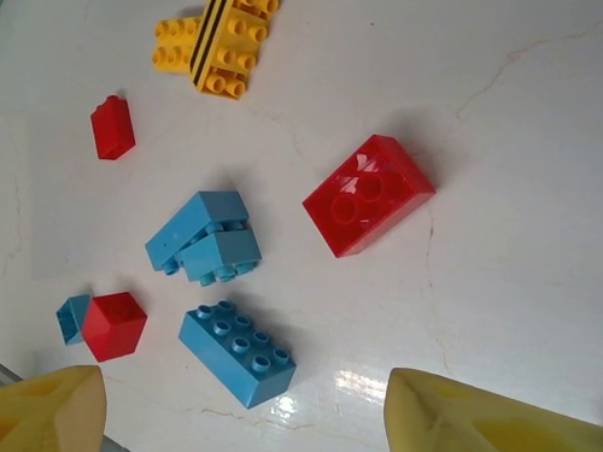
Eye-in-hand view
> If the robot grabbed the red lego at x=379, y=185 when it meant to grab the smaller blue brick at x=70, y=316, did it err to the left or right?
right
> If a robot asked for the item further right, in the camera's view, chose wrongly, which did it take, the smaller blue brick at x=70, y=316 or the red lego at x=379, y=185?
the smaller blue brick
